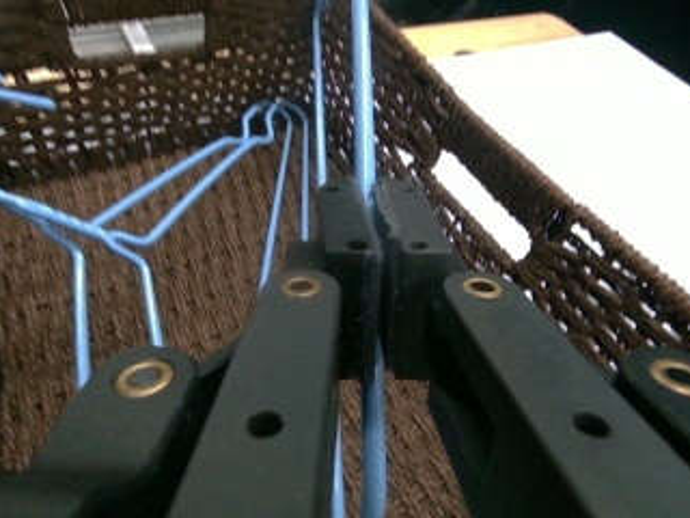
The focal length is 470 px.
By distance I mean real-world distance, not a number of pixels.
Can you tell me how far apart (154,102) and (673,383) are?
0.334 m

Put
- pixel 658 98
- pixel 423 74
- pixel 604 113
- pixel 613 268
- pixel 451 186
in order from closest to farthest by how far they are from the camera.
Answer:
pixel 613 268 → pixel 423 74 → pixel 451 186 → pixel 604 113 → pixel 658 98

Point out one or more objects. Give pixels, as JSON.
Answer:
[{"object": "blue wire", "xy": [365, 162]}]

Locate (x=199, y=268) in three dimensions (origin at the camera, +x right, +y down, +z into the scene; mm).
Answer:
(-88, 6, 280)

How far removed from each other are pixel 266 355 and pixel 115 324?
216 millimetres

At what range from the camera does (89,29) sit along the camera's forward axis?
11.20 inches

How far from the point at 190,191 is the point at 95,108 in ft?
0.254

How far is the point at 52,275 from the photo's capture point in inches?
10.09

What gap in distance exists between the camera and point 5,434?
0.674 feet

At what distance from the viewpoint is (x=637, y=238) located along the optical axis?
39.8cm

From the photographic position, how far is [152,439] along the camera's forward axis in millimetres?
53

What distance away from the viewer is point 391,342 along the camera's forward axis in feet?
0.308

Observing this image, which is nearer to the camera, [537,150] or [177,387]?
[177,387]

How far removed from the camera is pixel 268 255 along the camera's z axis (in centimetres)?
29.1

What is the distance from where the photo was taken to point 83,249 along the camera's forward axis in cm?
27.0

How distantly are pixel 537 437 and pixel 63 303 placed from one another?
262mm

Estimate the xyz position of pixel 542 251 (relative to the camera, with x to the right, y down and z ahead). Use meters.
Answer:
(0.099, -0.004, 0.236)

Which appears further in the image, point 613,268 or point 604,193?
point 604,193
